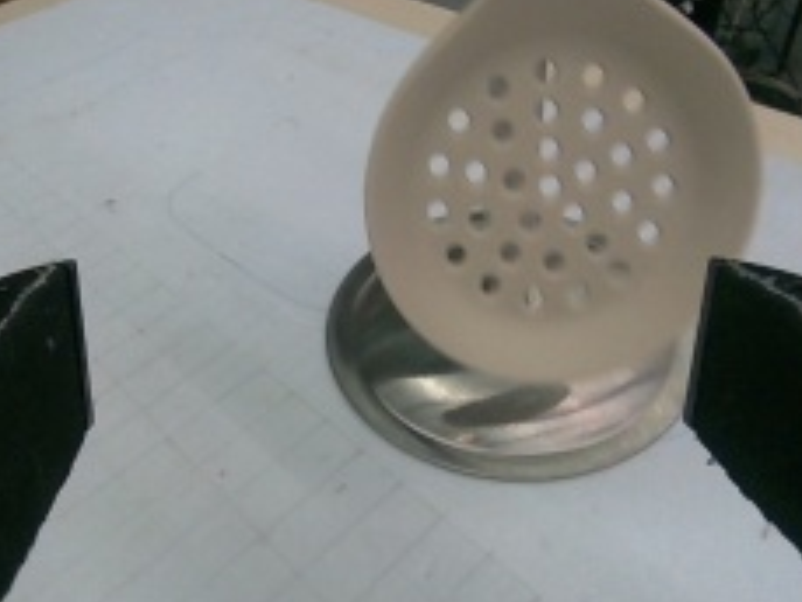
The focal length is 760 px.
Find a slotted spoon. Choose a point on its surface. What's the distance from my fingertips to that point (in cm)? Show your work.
Where the fingertips would meet: at (367, 316), depth ≈ 11.2 cm
Slotted spoon: at (562, 176), depth ≈ 19.8 cm
Forward = object depth − fingertip depth = 19.8 − 11.2 = 8.6 cm
Right of the fingertips ≈ 5.7 cm
Down from the fingertips ≈ -3.1 cm
Total distance = √(forward² + right² + down²) = √(8.6² + 5.7² + (-3.1)²) = 10.8 cm
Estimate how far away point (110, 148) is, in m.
0.462
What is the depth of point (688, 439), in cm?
26.5
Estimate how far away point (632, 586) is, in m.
0.231
